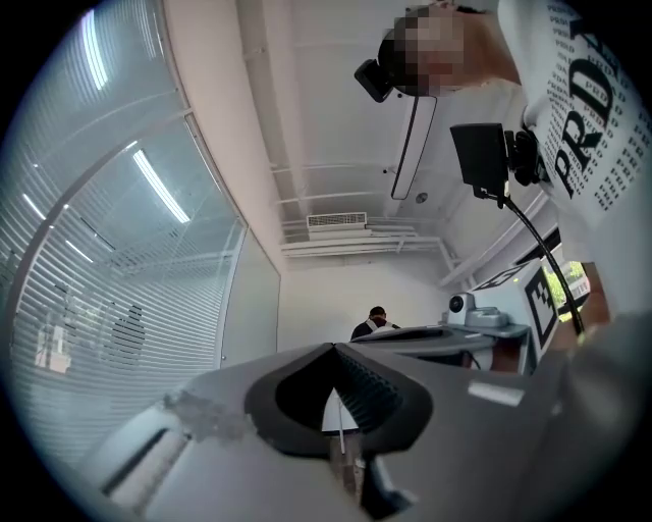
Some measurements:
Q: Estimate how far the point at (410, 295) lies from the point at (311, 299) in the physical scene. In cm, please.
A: It comes to 171 centimeters.
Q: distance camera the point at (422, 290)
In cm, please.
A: Looks like 252 centimeters.
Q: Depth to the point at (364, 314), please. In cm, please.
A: The depth is 231 centimeters.
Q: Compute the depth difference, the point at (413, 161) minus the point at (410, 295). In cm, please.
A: Roughly -106 centimeters.
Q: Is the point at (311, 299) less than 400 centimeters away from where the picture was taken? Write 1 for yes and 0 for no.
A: 1
